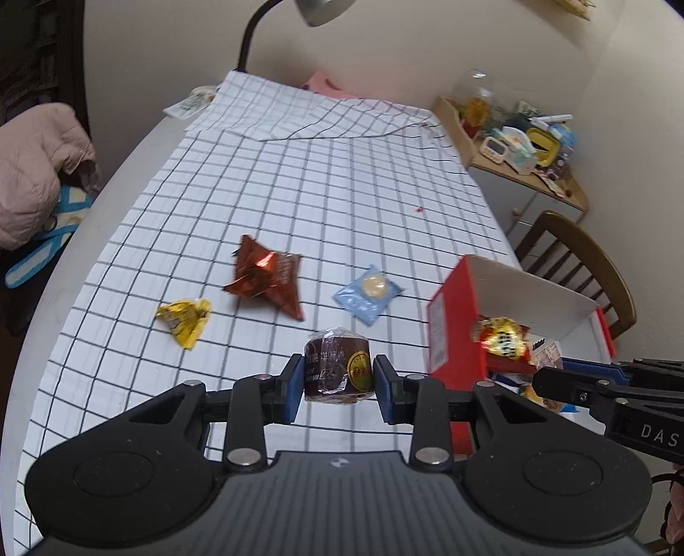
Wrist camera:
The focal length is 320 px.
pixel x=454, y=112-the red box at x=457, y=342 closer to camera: The red box at x=457, y=342
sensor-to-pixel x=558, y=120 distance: 36 in
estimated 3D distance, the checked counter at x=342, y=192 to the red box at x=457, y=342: 14 in
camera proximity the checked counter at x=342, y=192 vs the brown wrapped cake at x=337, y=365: The brown wrapped cake
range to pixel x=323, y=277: 17 in
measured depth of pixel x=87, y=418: 9 in
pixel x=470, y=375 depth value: 11 in
